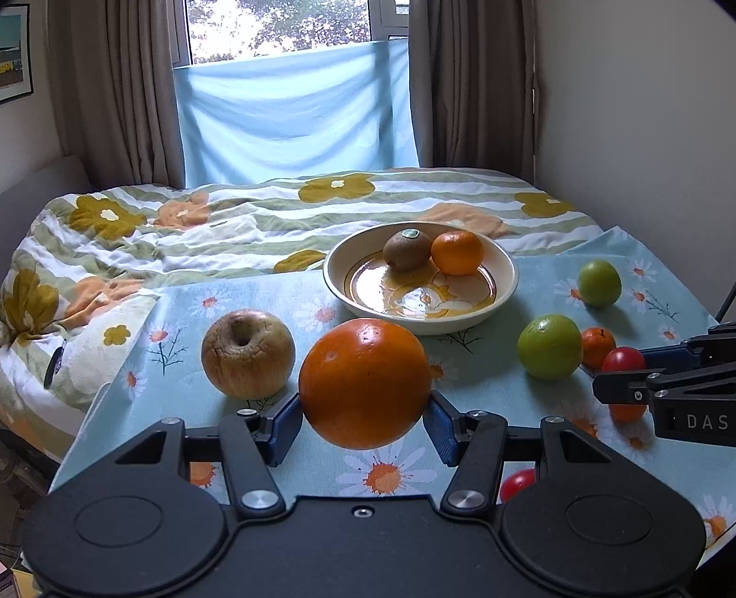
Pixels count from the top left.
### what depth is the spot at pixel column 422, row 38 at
Roughly 113.8 cm.

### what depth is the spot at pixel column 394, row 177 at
Roughly 118.3 cm.

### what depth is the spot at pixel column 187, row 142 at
Roughly 141.8 cm.

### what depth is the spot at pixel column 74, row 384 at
Roughly 50.9 cm.

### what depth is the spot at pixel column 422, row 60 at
Roughly 120.3 cm.

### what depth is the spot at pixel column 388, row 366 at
Roughly 12.6 cm.

